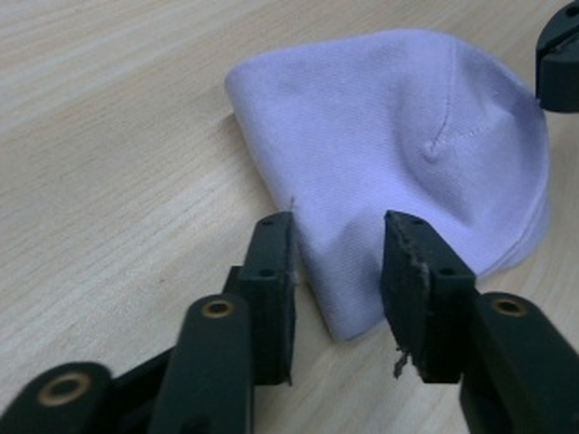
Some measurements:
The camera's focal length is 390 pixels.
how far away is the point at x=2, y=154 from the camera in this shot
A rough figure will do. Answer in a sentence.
The estimated depth of the point at x=2, y=154 from the camera is 11 cm.
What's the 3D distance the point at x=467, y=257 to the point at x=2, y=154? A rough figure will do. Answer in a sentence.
The segment joining the point at x=467, y=257 and the point at x=2, y=154 has a length of 13 cm.
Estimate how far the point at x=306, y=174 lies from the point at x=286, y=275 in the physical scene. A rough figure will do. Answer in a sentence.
The direct distance between the point at x=286, y=275 and the point at x=306, y=174 works out to 3 cm.
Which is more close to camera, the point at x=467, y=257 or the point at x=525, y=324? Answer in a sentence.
Looking at the point at x=467, y=257 and the point at x=525, y=324, the camera sits closer to the point at x=525, y=324.
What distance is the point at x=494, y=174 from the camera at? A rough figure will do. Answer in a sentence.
From where the picture was taken, the point at x=494, y=174 is about 13 cm away.
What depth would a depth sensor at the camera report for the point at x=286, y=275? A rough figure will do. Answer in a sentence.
The distance between the lens and the point at x=286, y=275 is 8 cm.
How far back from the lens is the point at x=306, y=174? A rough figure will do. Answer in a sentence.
From the viewpoint of this photo, the point at x=306, y=174 is 10 cm away.
